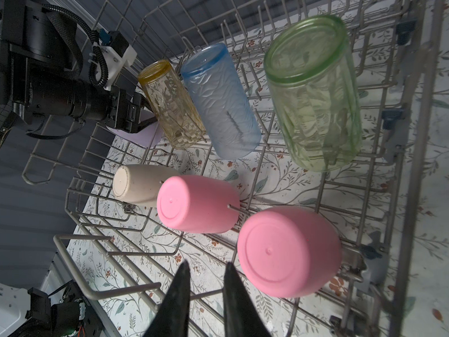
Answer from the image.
How far must the arm move sideways so the gripper is aligned with the beige cup located at column 138, row 179? No need to be exact.
Answer:
Just about 11 centimetres left.
Sideways adjustment for the pink cup located at column 288, row 243? No need to be exact.
Answer:
6 centimetres right.
How far in front of the tool tip does the pink cup located at column 288, row 243 sit along the tool axis, ignoring sideways offset? No need to be exact.
Answer:
4 centimetres ahead.
